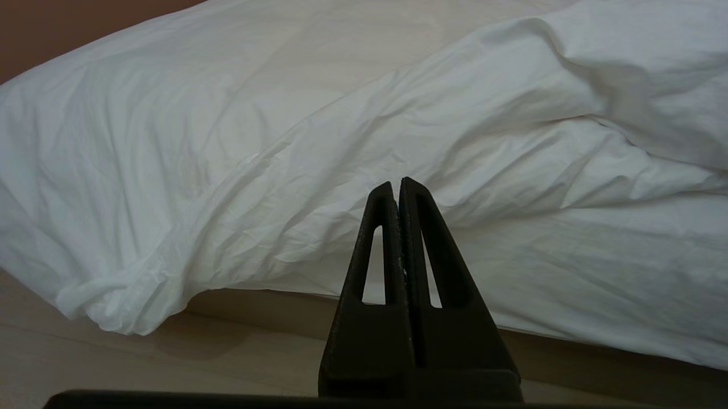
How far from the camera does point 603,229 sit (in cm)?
45.3

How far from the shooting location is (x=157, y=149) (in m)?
0.536

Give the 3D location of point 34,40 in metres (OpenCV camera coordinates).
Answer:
(-1.213, -0.603, 1.341)

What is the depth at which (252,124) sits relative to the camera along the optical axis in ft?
1.719

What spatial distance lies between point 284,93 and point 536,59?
340mm

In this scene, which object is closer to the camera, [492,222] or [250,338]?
[492,222]

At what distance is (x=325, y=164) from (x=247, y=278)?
0.621 feet

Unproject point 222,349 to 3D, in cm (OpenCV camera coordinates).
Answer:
(-33.8, 33.4, 85.8)

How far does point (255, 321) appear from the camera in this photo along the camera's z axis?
885 millimetres

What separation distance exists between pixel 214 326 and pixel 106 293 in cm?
43.3

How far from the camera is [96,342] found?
0.876 m

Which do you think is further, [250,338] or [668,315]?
[250,338]

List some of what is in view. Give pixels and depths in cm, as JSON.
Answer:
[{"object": "pale floor", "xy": [114, 363], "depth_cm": 84.0}]

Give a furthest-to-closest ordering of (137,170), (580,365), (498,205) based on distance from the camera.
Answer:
(580,365) > (137,170) > (498,205)

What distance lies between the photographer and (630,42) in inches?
14.47

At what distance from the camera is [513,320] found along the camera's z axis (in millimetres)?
556

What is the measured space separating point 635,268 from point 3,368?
1265 millimetres

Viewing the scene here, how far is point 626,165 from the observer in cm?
41.9
